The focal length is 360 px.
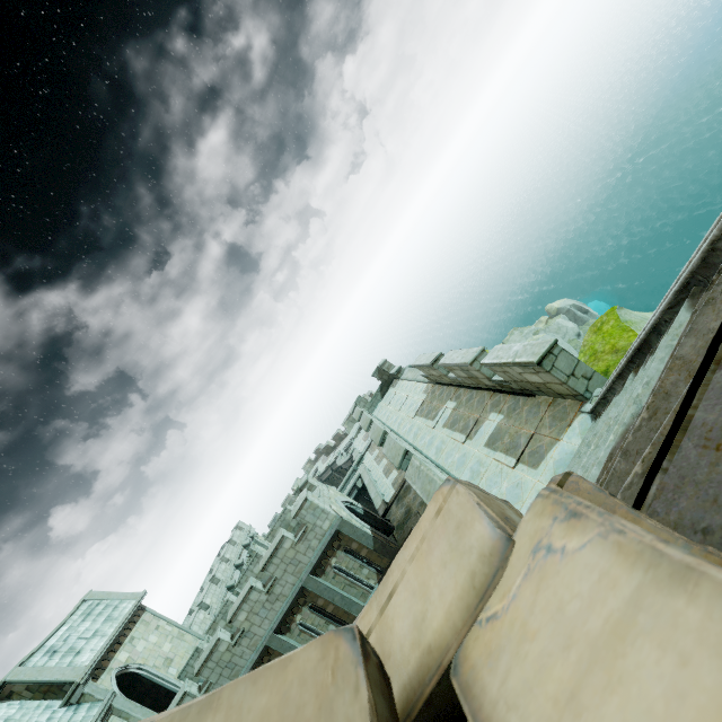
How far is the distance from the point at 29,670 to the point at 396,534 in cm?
1868

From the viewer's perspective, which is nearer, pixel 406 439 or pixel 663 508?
pixel 663 508

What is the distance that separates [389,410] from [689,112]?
301 ft

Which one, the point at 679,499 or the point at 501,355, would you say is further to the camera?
the point at 501,355

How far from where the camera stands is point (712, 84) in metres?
65.8

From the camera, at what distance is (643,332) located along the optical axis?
151 inches

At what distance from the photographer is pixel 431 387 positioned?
15.7m

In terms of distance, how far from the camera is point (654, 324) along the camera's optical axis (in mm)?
3400

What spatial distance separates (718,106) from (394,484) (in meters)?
89.1

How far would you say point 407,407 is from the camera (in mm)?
17125

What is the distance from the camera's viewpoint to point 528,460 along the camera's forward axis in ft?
24.9

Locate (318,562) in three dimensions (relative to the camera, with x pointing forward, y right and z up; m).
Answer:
(18.16, -2.13, -10.13)

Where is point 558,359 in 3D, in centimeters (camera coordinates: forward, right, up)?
(688, 377, 3)

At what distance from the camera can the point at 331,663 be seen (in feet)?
2.05

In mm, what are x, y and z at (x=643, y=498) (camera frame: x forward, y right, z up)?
(1012, 792, -384)

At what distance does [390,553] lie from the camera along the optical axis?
18.5 metres

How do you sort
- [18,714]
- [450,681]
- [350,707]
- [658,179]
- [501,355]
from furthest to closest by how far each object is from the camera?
[658,179]
[18,714]
[501,355]
[450,681]
[350,707]

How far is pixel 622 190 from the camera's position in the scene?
253ft

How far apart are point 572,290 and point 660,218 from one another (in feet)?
51.7

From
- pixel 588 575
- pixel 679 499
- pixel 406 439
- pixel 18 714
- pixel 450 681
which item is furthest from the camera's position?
pixel 18 714

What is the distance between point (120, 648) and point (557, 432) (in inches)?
1015

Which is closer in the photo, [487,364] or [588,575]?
[588,575]

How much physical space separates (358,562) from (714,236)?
777 inches
